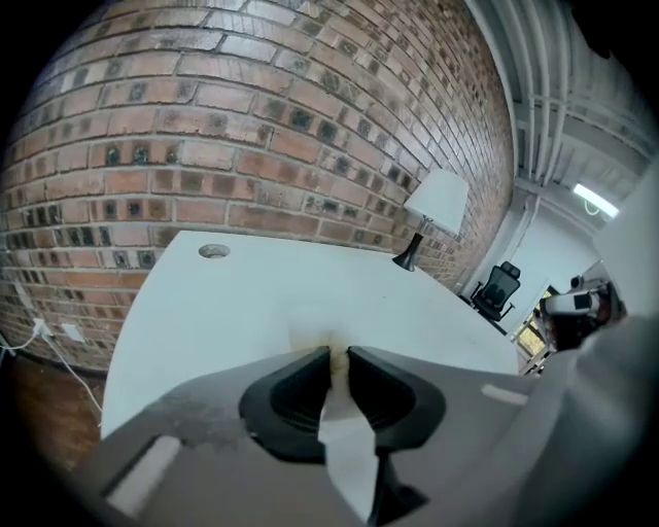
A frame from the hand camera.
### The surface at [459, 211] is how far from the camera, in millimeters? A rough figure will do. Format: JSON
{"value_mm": 406}

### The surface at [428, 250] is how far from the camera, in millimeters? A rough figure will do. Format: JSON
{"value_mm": 865}

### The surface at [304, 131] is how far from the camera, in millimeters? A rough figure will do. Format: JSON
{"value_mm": 277}

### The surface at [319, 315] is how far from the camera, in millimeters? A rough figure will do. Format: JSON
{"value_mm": 213}

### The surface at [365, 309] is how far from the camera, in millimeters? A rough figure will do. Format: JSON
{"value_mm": 259}

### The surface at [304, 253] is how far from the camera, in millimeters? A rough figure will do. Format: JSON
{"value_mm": 367}

